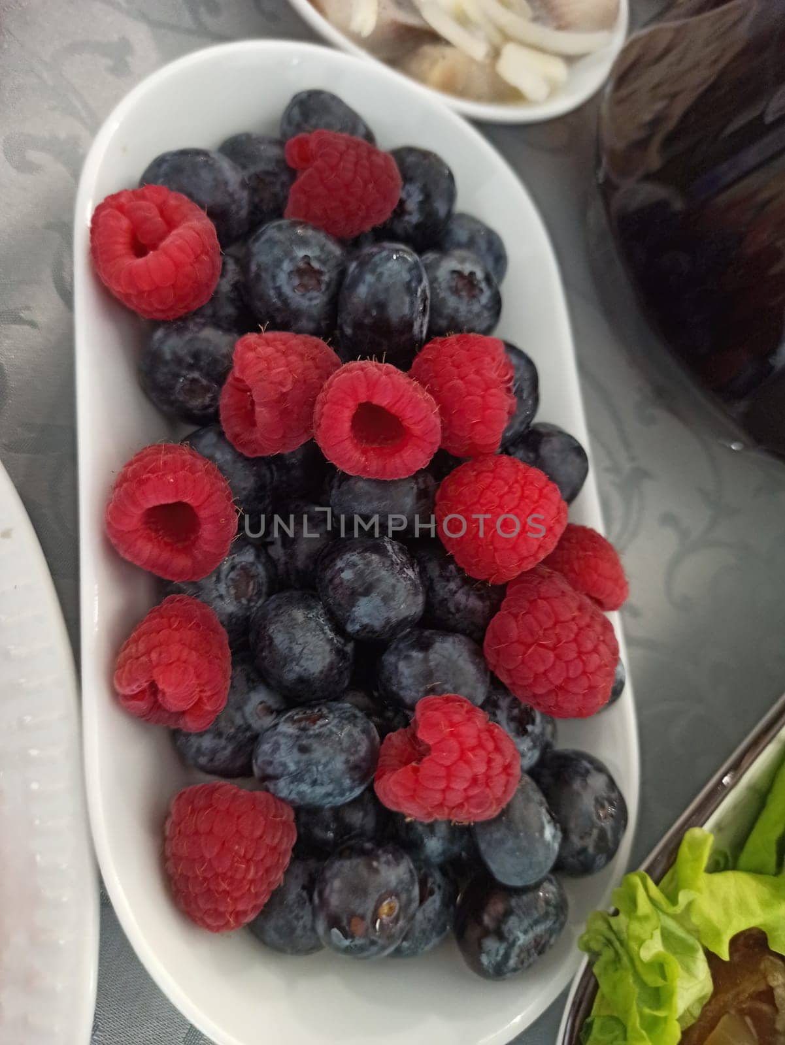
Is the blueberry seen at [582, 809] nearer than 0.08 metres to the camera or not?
No.

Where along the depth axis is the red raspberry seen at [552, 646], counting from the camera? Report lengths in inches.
5.4 inches.

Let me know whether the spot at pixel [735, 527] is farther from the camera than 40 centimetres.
No.

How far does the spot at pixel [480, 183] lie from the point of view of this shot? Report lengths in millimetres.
175 millimetres.

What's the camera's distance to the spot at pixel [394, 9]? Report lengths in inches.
7.2 inches.

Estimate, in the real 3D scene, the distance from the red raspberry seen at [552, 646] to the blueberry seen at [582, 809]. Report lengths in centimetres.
2.8 centimetres.

